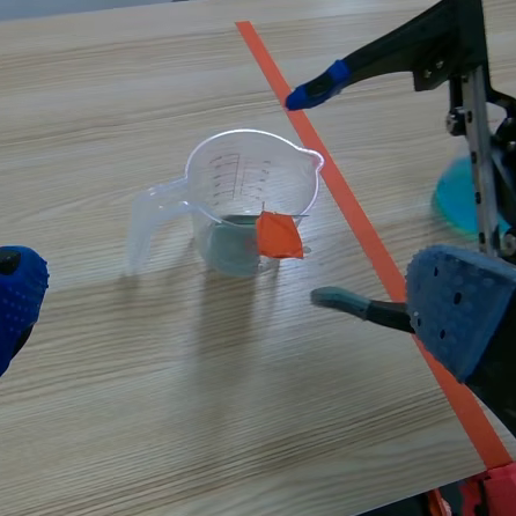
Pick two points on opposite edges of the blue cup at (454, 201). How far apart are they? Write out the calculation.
True span ≈ 5.9 cm
Endpoints: (452, 164), (456, 229)
Span in pixels = √((456 - 452)² + (229 - 164)²) = 65 px
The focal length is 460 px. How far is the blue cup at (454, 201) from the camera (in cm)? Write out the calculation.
Depth = focal length · true span / span in pixels = 460 · 5.9 / 65 = 41.8 cm
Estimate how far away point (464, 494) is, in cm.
29.6
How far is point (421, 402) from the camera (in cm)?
32.3
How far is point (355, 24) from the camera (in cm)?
58.5
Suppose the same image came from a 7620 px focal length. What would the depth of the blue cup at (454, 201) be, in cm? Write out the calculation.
Depth = focal length · true span / span in pixels = 7620 · 5.9 / 65 = 691.7 cm
